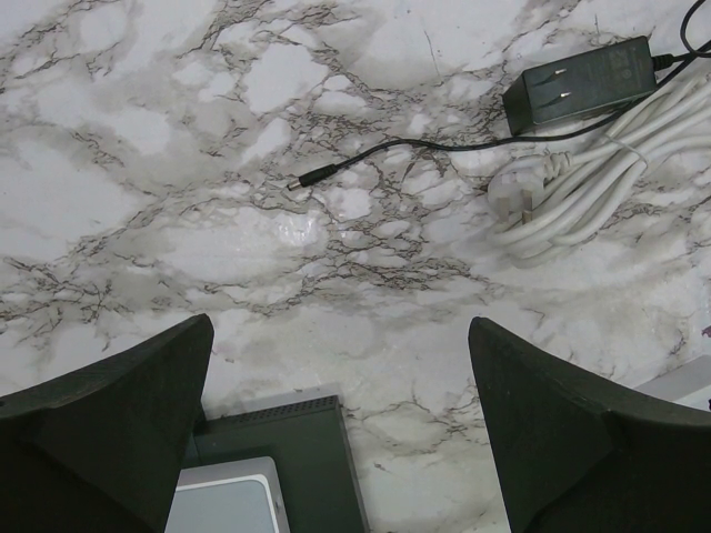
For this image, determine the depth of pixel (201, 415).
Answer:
about 31 cm
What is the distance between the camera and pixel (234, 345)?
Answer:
about 31 cm
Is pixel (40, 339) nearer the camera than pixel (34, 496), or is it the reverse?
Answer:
pixel (34, 496)
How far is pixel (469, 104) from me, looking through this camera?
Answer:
about 29 cm
